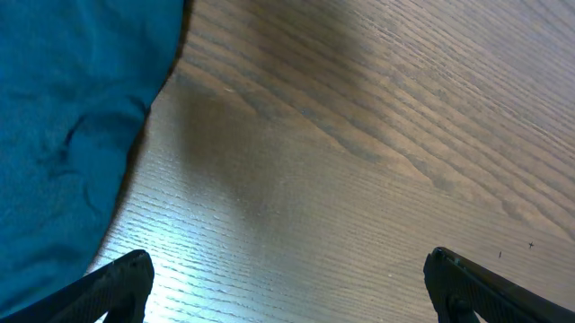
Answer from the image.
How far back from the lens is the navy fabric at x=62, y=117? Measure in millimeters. about 153 mm
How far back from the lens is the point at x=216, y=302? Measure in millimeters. about 205 mm
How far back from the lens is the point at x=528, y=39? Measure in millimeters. about 275 mm
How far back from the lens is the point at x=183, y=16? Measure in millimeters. about 197 mm
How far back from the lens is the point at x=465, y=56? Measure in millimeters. about 257 mm
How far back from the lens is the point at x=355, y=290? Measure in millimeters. about 232 mm
